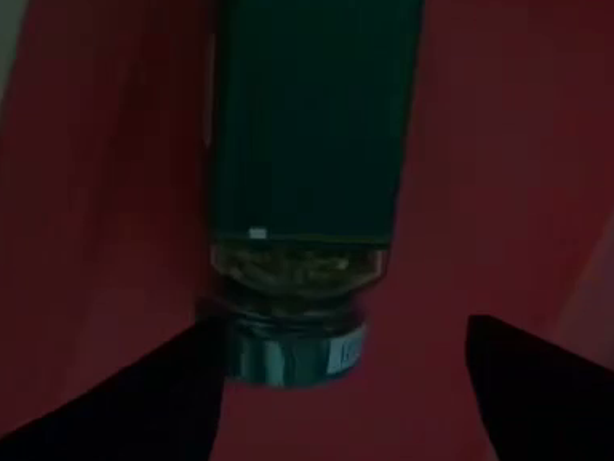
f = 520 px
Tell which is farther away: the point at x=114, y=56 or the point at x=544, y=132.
point at x=544, y=132
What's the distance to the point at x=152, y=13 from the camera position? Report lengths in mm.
135
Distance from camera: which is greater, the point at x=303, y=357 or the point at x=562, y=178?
point at x=562, y=178
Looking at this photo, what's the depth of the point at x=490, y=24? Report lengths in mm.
160
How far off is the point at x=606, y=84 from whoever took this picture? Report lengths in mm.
174
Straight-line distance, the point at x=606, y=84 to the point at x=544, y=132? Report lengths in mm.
26
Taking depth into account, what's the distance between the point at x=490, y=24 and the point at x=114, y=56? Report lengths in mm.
110
